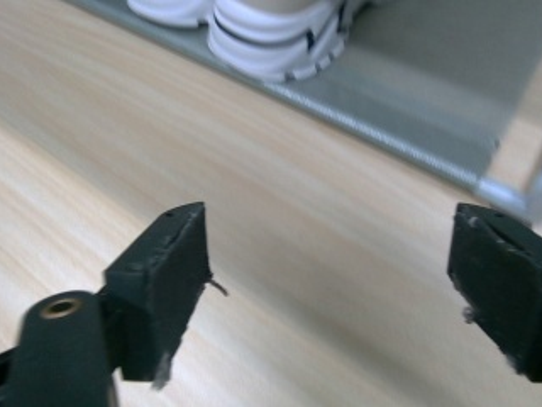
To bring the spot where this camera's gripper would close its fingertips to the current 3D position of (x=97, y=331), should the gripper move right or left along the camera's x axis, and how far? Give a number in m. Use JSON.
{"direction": "left", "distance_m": 0.045}

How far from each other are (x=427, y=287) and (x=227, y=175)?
123 mm

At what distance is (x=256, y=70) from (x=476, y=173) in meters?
0.143

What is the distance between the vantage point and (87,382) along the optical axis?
0.052 meters

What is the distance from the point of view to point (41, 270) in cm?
20.6

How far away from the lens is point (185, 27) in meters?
0.261

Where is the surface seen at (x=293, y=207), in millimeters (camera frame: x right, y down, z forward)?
(13, 2, 202)

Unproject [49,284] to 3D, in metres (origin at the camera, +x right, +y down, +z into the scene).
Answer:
(-0.116, 0.043, 0.202)

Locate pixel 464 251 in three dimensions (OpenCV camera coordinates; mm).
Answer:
(48, 12, 88)

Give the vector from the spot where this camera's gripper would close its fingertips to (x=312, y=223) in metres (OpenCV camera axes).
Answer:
(0.005, 0.004, 0.085)

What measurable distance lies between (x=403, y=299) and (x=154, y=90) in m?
0.202

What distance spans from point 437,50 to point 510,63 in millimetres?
45

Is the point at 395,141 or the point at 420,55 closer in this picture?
the point at 395,141

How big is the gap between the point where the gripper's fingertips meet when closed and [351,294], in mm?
81

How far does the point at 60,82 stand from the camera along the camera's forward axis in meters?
0.267

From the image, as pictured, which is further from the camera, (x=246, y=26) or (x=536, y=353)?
(x=246, y=26)

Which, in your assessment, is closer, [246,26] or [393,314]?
[393,314]

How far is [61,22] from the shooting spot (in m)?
0.294

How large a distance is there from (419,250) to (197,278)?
0.426ft

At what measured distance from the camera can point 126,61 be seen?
0.267 metres

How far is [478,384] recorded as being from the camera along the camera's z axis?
15.6 cm

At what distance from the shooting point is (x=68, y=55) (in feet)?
0.911

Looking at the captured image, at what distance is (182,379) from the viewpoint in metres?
0.174

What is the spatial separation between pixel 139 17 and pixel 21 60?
94 mm

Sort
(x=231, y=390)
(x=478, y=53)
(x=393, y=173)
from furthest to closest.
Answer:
1. (x=478, y=53)
2. (x=393, y=173)
3. (x=231, y=390)

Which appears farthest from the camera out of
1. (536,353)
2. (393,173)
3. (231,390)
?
(393,173)

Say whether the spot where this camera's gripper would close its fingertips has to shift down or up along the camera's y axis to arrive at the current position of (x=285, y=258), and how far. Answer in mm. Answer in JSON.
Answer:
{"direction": "down", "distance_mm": 22}
